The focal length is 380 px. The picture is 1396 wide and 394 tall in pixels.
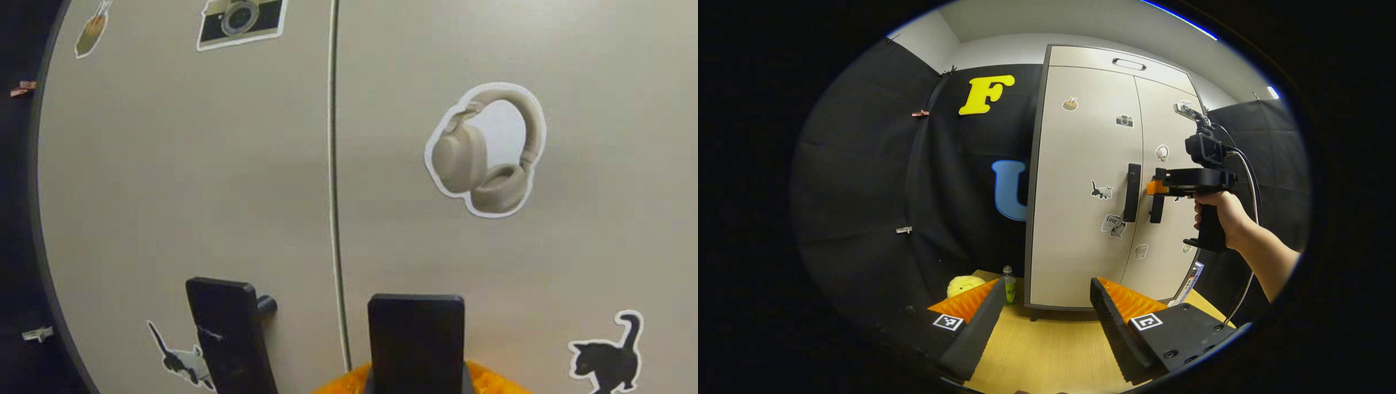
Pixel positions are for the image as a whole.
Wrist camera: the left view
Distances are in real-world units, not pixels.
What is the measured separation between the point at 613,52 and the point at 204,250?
0.207 meters

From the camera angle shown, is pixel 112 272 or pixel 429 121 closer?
pixel 429 121

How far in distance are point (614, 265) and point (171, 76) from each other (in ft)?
0.762

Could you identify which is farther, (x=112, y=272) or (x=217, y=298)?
(x=112, y=272)

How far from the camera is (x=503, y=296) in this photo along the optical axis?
12.9 cm

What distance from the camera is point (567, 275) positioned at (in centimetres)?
12.1

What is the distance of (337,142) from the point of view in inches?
5.71

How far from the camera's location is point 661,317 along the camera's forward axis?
0.355 feet

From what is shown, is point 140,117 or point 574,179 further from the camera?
point 140,117

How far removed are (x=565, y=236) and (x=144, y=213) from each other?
20.6 cm

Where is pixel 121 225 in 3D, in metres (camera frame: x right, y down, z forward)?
(-0.140, 0.018, 0.193)

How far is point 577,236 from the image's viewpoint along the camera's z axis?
0.119 meters

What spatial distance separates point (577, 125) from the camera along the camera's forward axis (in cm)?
11.6

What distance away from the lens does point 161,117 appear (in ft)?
0.574

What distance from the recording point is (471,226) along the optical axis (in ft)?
0.431

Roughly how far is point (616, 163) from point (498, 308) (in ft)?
0.263

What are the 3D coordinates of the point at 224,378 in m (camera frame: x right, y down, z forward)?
(-0.059, 0.088, 0.138)
